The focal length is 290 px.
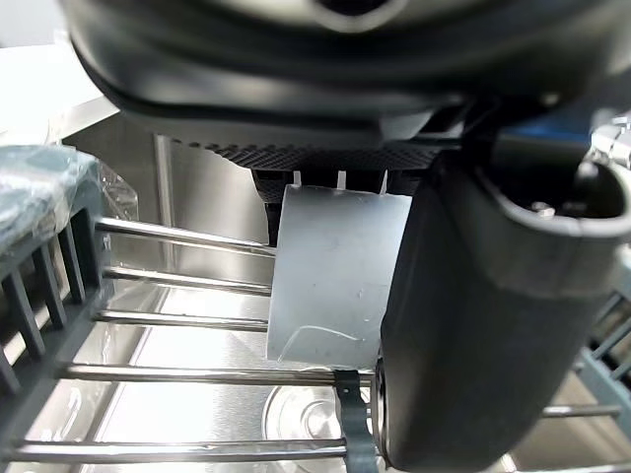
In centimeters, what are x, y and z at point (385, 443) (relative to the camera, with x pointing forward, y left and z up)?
(7.7, -1.4, -5.0)

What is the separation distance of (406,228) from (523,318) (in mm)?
27

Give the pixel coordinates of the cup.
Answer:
(335, 286)

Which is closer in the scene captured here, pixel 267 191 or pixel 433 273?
pixel 433 273

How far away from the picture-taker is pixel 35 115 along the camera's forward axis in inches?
6.49

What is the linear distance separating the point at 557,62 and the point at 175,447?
4.74 inches

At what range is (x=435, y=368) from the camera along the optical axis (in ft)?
0.190

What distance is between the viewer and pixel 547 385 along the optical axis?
5.4 cm

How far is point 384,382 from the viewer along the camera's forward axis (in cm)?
7.8

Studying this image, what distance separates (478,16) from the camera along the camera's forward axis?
4.0cm

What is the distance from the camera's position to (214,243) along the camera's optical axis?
4.28 inches

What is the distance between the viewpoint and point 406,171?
0.084 m

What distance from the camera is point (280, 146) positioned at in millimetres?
62

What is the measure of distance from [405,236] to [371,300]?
1.22 inches

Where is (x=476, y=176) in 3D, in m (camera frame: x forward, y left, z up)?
(0.048, -0.024, 0.012)

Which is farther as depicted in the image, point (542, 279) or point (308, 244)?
point (308, 244)

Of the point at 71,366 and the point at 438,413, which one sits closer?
the point at 438,413

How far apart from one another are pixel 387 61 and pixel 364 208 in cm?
4.8
